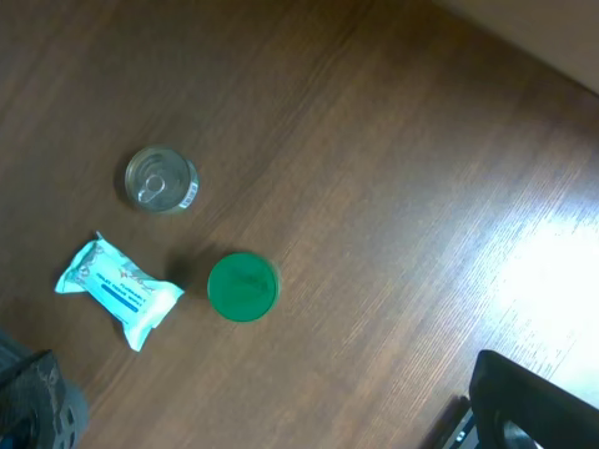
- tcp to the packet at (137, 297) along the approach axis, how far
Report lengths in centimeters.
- 29.1 cm.
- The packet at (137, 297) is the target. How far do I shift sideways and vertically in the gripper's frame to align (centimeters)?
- It's 14.3 cm left and 18.2 cm down in the gripper's frame.
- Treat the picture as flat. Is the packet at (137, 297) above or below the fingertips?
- The packet at (137, 297) appears above the fingertips in the picture.
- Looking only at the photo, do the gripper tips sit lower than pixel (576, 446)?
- No.
